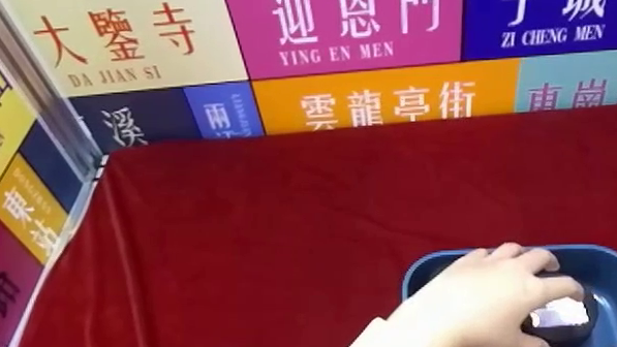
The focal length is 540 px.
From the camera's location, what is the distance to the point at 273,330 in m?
0.620

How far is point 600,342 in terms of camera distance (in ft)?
1.754

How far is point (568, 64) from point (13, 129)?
0.789 meters

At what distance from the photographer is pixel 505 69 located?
2.605 ft

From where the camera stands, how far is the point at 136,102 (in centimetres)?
88.6

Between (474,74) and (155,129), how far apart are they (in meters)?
0.506

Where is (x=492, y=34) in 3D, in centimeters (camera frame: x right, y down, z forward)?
(25.4, -18.8, 75.7)

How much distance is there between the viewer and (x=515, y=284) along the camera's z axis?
1.386 ft

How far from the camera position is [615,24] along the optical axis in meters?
0.731

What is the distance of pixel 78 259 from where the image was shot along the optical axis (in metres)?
0.761

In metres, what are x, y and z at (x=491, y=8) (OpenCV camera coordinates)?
(0.243, -0.215, 0.730)

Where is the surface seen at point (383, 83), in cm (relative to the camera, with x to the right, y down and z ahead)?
(11.4, -13.1, 82.6)

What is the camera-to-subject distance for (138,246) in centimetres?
75.3

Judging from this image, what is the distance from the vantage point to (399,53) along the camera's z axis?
2.581 ft
